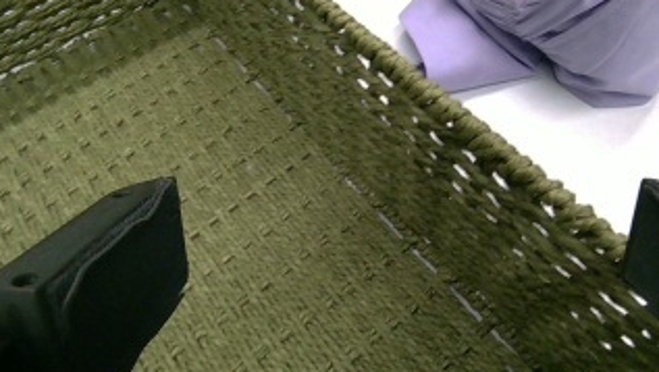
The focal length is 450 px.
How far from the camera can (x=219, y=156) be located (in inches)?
10.73

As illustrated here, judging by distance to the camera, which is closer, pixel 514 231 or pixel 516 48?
pixel 514 231

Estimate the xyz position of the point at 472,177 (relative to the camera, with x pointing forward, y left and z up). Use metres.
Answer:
(0.139, -0.045, 0.003)

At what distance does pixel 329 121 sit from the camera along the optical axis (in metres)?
0.23

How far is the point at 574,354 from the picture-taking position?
6.12 inches

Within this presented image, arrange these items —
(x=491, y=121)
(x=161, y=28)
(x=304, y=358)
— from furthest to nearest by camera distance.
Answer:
(x=161, y=28) > (x=491, y=121) > (x=304, y=358)

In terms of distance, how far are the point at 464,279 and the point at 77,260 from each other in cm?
17.7

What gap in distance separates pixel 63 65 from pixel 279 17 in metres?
0.20

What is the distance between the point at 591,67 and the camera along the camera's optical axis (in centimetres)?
23.4

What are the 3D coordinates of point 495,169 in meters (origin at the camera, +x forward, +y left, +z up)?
(0.127, -0.048, 0.005)

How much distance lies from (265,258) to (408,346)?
84mm

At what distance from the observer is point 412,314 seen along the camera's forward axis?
213 mm

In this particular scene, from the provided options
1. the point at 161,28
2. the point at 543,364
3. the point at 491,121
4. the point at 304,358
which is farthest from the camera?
the point at 161,28

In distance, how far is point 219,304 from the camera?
22.8 cm

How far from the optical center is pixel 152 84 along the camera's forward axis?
0.31m

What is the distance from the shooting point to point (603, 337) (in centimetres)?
13.3

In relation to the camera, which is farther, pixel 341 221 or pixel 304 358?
pixel 341 221

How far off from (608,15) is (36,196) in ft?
1.06

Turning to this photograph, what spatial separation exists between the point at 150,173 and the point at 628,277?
0.25 m

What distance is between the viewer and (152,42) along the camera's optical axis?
32.7 centimetres

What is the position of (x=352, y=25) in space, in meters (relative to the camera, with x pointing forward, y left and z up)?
(0.152, -0.008, 0.054)

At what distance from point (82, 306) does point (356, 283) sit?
0.550ft
